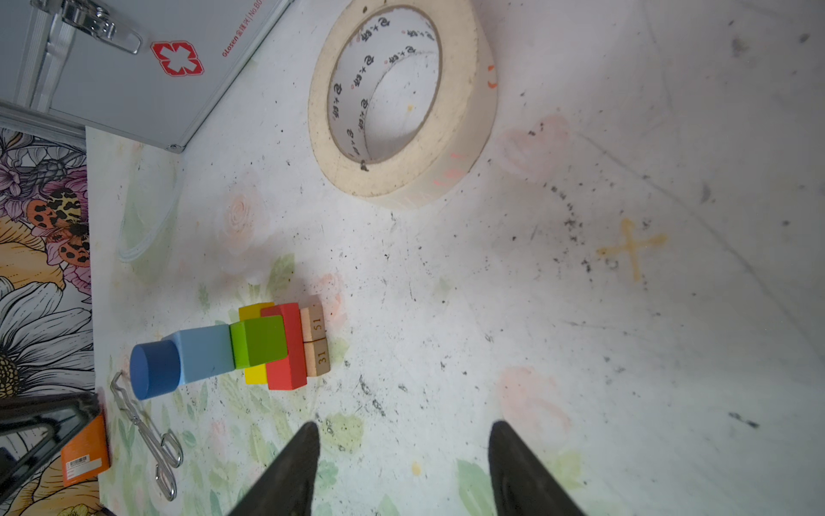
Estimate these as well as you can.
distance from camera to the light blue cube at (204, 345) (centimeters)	18.5
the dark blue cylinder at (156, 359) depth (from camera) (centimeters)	16.6
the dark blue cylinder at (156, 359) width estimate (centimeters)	3.0
